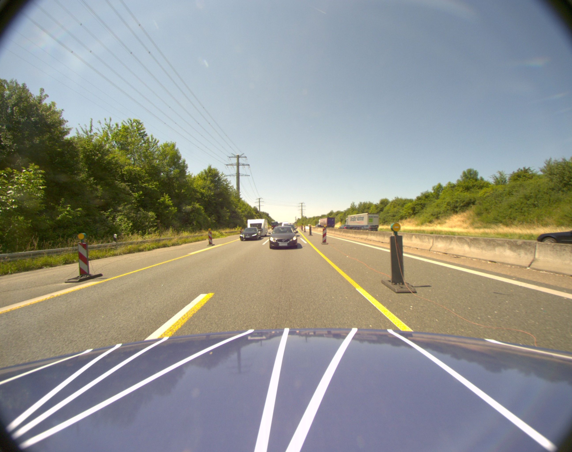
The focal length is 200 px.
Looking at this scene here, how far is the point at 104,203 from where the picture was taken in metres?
17.9

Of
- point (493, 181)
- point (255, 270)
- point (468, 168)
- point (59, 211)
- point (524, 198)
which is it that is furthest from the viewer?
point (468, 168)

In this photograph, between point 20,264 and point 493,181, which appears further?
point 493,181

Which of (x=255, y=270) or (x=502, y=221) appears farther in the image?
(x=502, y=221)

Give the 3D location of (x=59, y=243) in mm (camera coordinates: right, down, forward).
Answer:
(-12780, 832, 11281)

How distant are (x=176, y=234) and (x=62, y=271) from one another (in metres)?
12.6

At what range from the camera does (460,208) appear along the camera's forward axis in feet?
122

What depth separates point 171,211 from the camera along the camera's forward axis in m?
24.1

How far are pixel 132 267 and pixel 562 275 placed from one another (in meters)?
14.6

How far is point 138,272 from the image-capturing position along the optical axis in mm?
7858

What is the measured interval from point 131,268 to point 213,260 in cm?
335

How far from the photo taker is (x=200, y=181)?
138ft

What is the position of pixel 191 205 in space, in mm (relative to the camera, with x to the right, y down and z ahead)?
(-14107, -3421, 29680)

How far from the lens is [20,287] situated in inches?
250

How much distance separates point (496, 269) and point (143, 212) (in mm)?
24936

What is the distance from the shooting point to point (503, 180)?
3625 centimetres

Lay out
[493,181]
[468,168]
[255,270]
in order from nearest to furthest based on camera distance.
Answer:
1. [255,270]
2. [493,181]
3. [468,168]

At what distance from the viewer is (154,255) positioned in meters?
13.1

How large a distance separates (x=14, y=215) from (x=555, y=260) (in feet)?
70.9

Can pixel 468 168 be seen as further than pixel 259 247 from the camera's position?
Yes

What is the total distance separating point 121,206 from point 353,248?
19983 mm

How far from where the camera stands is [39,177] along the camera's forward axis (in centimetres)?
1092

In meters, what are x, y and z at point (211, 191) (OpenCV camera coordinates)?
(-15.75, -7.67, 42.13)
